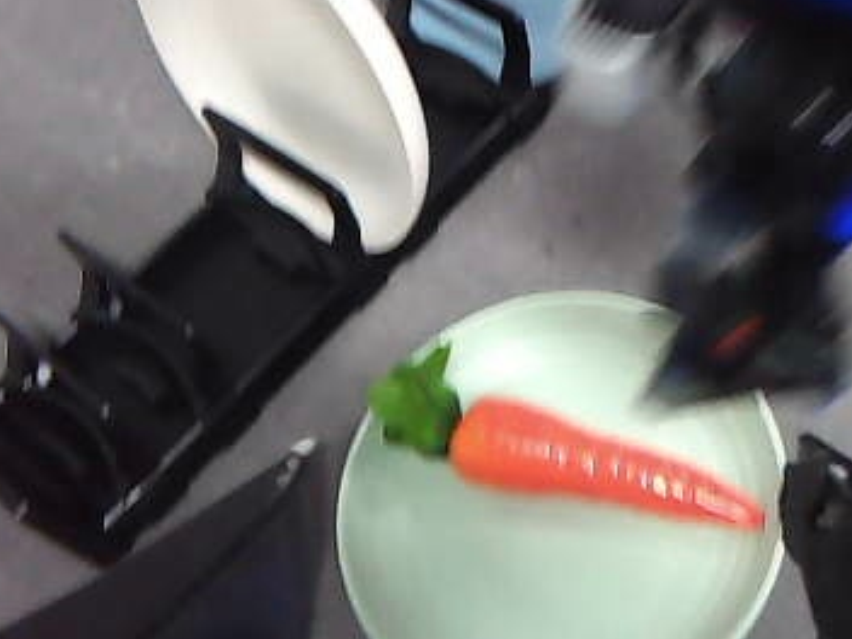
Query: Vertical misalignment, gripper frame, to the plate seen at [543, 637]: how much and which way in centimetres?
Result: Down by 25.1 centimetres
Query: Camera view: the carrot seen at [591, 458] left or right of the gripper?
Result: Right
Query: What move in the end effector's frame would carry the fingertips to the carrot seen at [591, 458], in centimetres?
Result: Right by 1.4 centimetres / down by 18.6 centimetres / forward by 31.3 centimetres
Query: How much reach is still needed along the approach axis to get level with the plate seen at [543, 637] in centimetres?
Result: 27.3 centimetres
